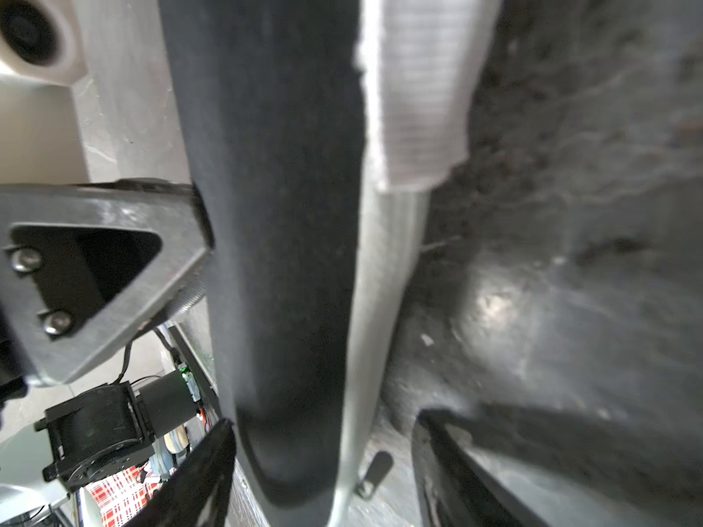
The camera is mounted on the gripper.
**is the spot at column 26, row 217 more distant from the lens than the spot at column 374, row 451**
nope

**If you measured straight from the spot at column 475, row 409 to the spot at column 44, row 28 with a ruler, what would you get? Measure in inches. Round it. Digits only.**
7

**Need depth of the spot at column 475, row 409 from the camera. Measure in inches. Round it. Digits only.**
3

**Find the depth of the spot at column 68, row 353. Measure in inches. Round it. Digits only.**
4

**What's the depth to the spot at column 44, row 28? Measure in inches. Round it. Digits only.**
4

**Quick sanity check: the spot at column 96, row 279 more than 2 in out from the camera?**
yep

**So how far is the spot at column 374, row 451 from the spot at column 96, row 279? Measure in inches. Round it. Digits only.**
5

